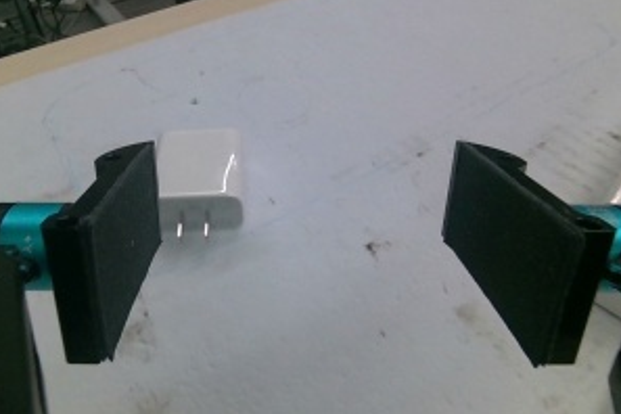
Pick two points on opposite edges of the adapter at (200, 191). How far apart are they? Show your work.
Actual size ≈ 5.8 cm
Edges: (197, 129), (202, 232)
Size in the image = sqrt((202 - 197)^2 + (232 - 129)^2) = 103 px
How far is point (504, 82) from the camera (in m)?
0.315
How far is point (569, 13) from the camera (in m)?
0.378
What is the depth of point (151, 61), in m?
0.341
